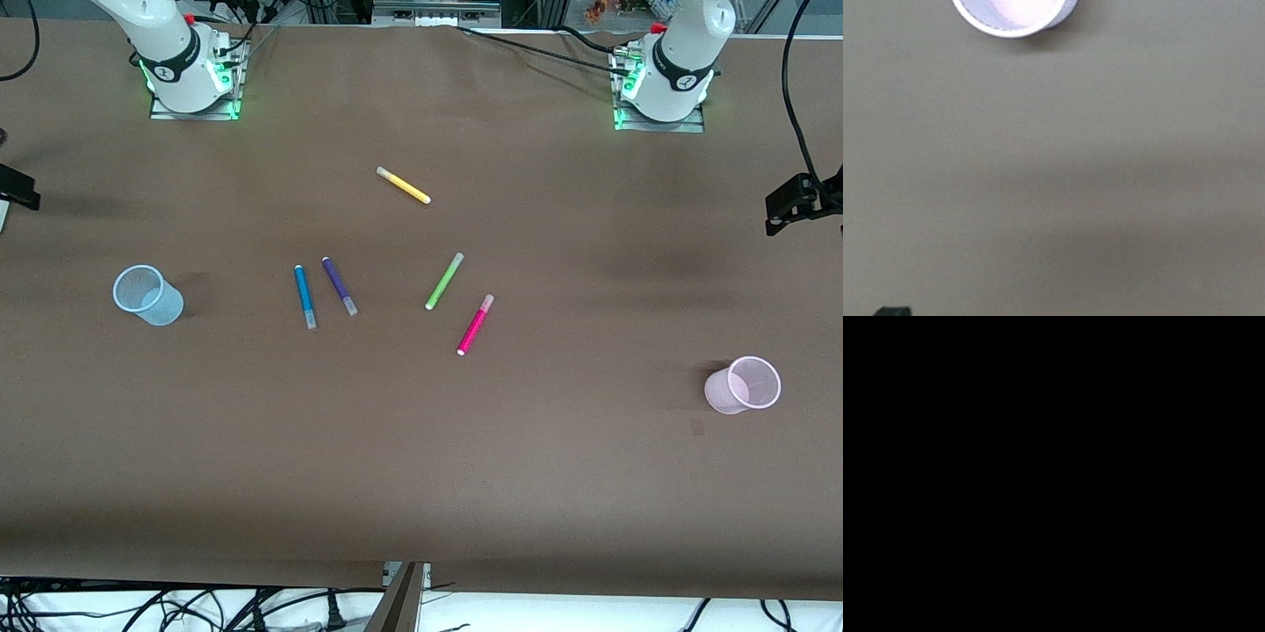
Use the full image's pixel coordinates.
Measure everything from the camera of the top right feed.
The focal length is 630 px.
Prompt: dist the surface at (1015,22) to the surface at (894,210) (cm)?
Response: 20.6 centimetres

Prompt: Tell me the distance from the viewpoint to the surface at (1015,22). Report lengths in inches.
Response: 20.8 inches

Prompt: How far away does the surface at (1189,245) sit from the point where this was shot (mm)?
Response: 568 millimetres

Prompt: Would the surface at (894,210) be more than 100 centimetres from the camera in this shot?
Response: no

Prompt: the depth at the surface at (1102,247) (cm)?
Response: 58.0 centimetres

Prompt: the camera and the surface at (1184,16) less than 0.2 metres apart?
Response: no

